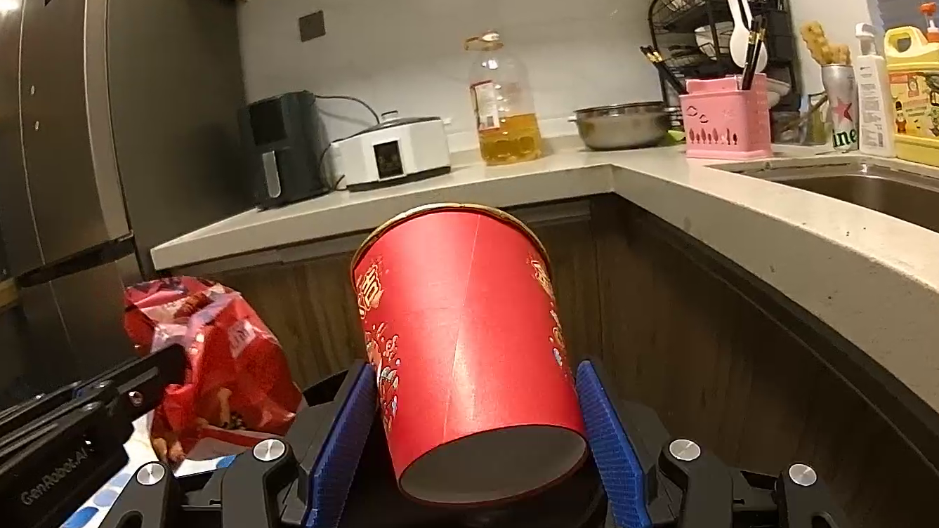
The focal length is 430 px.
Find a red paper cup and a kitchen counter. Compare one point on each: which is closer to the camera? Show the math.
Red paper cup: at (468, 335), depth ~ 11.0 cm
Kitchen counter: at (834, 265), depth ~ 16.9 cm
Comparison: 11.0 < 16.9
Answer: red paper cup
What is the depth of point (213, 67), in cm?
101.6
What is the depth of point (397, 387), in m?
0.107
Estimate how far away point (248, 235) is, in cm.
75.0
